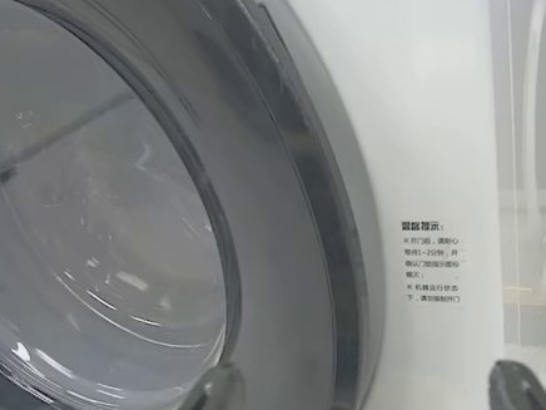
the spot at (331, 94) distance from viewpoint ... 31.4 cm
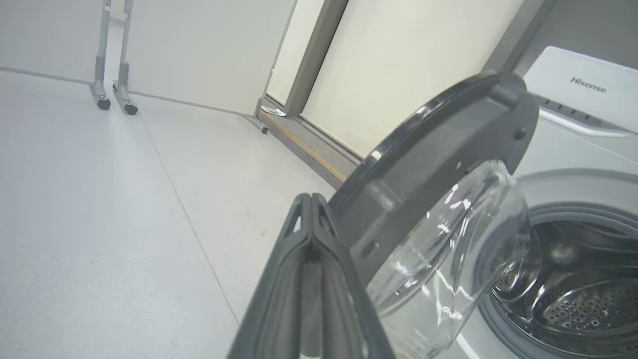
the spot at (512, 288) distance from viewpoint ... 74.0 cm
